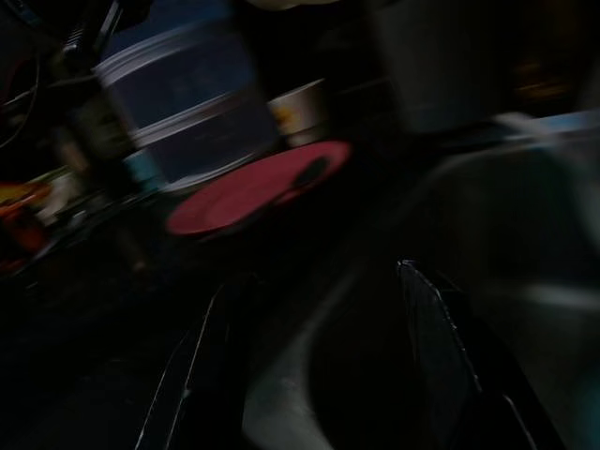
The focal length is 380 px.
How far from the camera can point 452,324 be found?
0.077 meters

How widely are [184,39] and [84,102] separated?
1.175 feet

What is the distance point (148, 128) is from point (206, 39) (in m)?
0.164

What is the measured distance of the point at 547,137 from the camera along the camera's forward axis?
0.342m

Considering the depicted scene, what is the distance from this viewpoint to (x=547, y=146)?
13.59 inches

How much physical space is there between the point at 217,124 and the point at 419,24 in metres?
0.336

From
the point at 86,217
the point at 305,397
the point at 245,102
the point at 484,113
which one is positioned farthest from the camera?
the point at 86,217

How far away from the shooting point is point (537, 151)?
35.4 cm

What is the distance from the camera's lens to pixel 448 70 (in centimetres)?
36.8

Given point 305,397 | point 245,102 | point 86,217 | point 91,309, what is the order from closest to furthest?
point 305,397 → point 91,309 → point 245,102 → point 86,217

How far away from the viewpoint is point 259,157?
62.0cm

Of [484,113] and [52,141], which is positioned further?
[52,141]

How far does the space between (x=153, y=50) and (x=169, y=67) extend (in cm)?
3.0

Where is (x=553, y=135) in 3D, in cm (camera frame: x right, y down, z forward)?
(22.9, -7.2, 34.0)

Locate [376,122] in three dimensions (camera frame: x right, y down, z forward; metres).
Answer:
(0.109, -0.131, 0.533)

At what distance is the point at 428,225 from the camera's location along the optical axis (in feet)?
1.177

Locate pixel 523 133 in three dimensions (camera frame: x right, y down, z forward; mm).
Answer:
(214, -78, 359)

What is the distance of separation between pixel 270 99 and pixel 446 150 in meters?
0.363

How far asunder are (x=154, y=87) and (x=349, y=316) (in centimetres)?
48.1

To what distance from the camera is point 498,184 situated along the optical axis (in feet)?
1.246

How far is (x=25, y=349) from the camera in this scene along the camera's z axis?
0.930 feet

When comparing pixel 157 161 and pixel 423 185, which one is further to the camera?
pixel 157 161

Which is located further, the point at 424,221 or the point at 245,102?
the point at 245,102
